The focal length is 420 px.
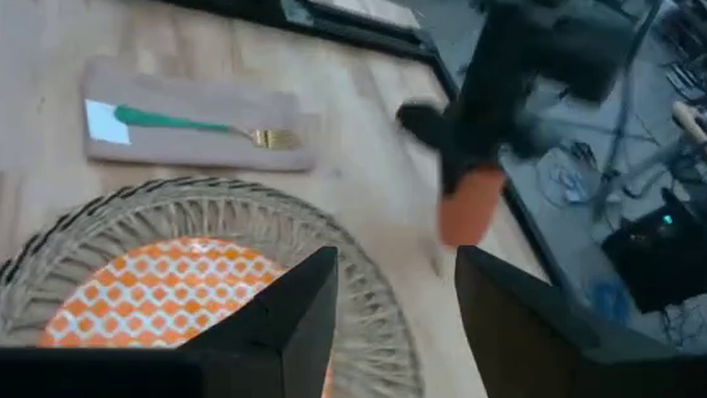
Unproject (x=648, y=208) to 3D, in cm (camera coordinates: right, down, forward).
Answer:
(186.8, 6.1, 259.8)

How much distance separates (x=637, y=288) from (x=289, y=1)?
2.660 metres

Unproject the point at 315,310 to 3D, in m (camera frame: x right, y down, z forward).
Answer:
(-0.007, 0.019, 0.073)

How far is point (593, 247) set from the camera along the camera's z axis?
2533 millimetres

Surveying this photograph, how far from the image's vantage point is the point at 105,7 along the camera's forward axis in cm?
49.2

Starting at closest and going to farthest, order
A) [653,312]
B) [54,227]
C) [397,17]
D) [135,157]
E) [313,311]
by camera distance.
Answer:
[313,311], [54,227], [135,157], [397,17], [653,312]

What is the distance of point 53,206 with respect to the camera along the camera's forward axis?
34.9 centimetres

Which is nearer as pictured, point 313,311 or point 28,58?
point 313,311

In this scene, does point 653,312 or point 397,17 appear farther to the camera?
point 653,312

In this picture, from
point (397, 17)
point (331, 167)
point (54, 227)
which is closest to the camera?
point (54, 227)

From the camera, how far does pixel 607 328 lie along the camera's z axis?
0.063 m

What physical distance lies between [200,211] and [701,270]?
107.91 inches

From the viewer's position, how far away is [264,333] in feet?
0.200

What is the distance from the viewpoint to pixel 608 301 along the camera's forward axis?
230.2 cm

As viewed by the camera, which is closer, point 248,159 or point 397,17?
point 248,159

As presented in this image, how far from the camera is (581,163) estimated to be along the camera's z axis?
2.983m

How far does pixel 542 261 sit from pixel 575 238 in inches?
82.66

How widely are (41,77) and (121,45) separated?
98 mm

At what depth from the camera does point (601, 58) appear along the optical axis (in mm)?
350

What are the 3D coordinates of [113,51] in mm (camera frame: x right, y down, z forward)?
(-270, -165, 463)

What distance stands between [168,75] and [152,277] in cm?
26.0

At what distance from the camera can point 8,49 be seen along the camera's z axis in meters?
0.403

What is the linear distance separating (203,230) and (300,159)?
15.8 cm
